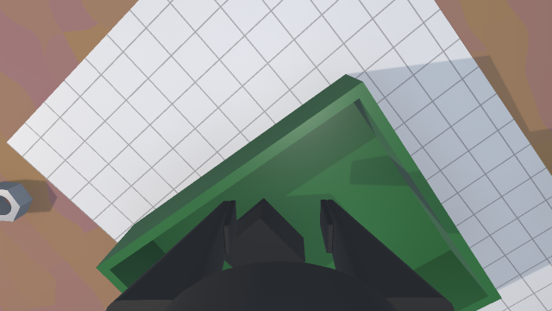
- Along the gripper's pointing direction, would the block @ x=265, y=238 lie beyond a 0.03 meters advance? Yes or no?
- no
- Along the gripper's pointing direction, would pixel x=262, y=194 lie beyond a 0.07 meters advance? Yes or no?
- no
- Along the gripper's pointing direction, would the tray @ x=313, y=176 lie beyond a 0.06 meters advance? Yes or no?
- no
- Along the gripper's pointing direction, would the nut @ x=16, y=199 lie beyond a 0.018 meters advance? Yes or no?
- yes
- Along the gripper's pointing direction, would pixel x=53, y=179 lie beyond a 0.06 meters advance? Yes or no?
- no
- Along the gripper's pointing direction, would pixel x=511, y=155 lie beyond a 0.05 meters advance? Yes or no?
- no
